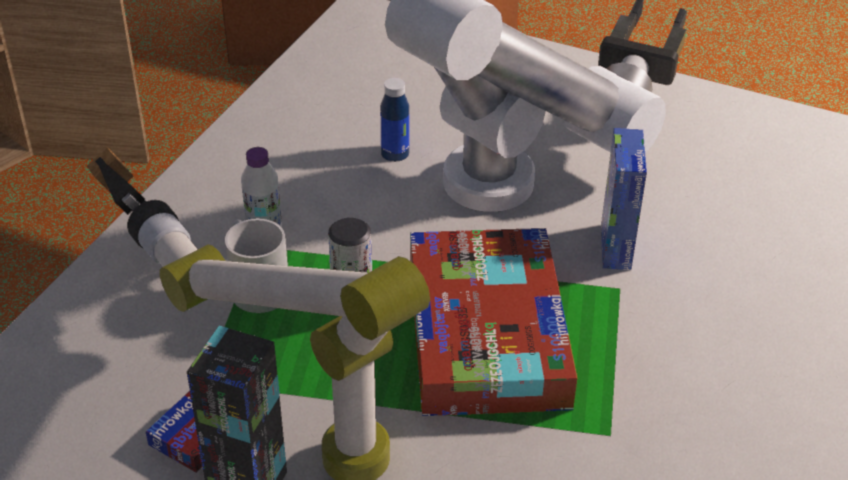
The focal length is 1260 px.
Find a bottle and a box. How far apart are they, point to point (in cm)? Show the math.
Bottle: pixel (394, 121), depth: about 183.7 cm
Box: pixel (623, 198), depth: about 162.9 cm
Gap across the image: about 32.3 cm
Depth gap = 183.7 - 162.9 = 20.8 cm
Distance = sqrt(gap across the image^2 + depth gap^2) = sqrt(32.3^2 + 20.8^2) = 38.4 cm
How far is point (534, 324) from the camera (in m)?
1.550
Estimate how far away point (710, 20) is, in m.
3.358
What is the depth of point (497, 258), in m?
1.640
